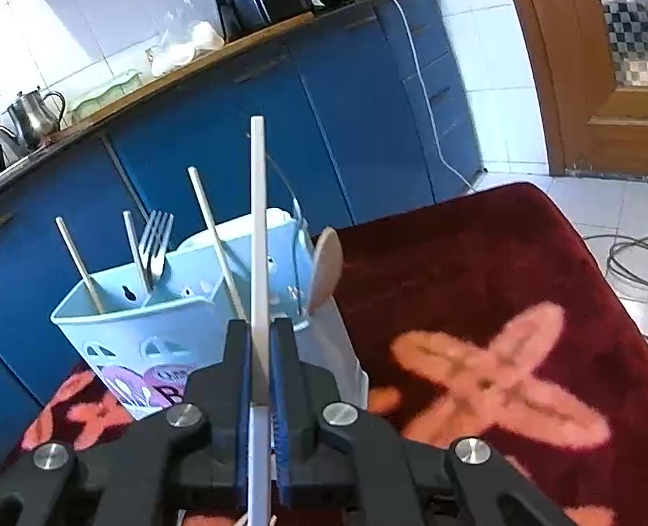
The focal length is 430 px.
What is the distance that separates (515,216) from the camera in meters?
0.416

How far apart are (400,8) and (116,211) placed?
3.238ft

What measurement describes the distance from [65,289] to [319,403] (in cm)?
70.9

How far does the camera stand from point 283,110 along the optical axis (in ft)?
2.974

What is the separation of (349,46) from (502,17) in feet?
2.046

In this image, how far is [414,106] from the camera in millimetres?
1241

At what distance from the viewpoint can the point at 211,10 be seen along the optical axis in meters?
1.011

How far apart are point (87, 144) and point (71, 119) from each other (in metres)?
0.462

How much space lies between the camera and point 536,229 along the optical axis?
0.387m

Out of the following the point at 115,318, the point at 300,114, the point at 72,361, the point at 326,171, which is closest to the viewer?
the point at 115,318

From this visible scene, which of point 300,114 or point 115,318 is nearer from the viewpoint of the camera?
point 115,318

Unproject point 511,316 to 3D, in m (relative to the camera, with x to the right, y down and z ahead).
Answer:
(0.147, 0.044, 0.313)

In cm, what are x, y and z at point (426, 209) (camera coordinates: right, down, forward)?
(12.0, -6.1, 49.3)

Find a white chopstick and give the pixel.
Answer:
[258,297]

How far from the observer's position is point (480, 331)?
0.314 m

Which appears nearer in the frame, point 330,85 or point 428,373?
point 428,373

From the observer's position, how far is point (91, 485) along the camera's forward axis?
0.062 m

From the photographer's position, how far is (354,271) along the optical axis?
1.454 feet
